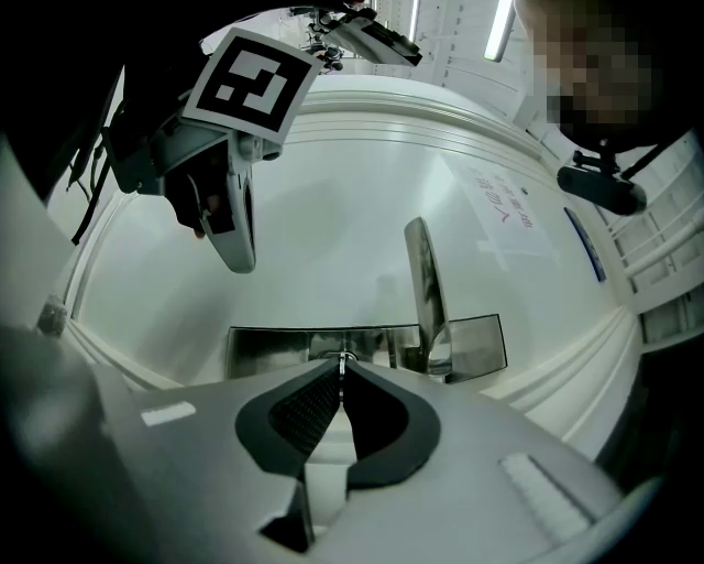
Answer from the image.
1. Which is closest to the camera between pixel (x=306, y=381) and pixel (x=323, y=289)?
I'd say pixel (x=306, y=381).
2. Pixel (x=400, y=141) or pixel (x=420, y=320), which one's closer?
Pixel (x=420, y=320).
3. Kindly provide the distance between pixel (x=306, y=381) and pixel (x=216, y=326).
Straight line: 6.8 inches.
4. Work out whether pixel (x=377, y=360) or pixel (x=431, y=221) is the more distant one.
Farther: pixel (x=431, y=221)
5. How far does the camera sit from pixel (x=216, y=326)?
Pixel (x=216, y=326) sits about 6.7 inches away.
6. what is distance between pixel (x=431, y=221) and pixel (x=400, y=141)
Around 11.5 inches.
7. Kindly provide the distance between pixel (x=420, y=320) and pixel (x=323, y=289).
That's roughly 4.4 inches.
